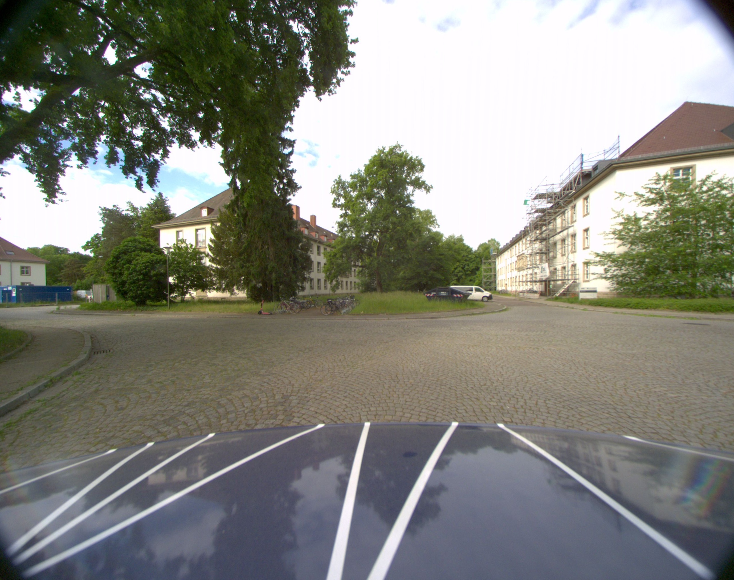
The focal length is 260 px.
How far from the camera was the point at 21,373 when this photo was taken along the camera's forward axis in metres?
5.69

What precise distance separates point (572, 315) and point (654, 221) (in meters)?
11.1

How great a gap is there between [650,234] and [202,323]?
95.5ft

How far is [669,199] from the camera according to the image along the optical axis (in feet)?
56.8

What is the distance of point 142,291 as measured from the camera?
22815 mm

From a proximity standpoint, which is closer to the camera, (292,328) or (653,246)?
(292,328)

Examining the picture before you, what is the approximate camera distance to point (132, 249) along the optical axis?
23591 millimetres

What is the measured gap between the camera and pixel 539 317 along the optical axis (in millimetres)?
13527

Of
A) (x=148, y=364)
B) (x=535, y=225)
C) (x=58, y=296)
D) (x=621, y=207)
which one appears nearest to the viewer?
(x=148, y=364)

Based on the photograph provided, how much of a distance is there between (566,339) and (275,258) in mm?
21521

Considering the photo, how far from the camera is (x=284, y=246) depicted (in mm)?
23973

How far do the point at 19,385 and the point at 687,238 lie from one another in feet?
104

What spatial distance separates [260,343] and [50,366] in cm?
471

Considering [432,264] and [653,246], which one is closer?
[653,246]

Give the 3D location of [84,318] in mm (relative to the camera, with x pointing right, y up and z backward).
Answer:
(-19906, -2024, -18246)

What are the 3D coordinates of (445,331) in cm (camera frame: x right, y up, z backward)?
(293, -155, -970)

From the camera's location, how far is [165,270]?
2396 cm

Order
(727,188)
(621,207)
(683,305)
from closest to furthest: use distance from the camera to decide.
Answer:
(683,305), (727,188), (621,207)

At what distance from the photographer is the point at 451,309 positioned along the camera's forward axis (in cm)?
1829

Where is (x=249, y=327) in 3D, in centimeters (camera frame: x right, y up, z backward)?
(-543, -175, -1198)

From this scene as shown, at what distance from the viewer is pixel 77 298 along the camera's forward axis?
46.3 m

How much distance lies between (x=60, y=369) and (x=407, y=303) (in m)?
16.0

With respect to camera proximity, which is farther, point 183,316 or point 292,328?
point 183,316
